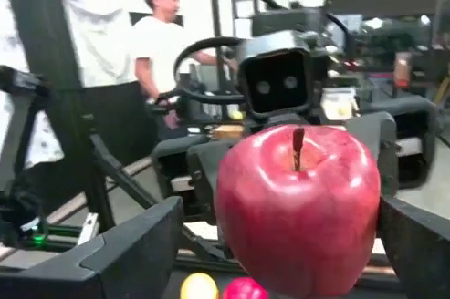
<question>Would you say the apple is wider than 9.8cm? Yes or no?</question>
<answer>No</answer>
<question>Checking: how far is the apple from my camera right now, in centimetres?</question>
<answer>9.4</answer>
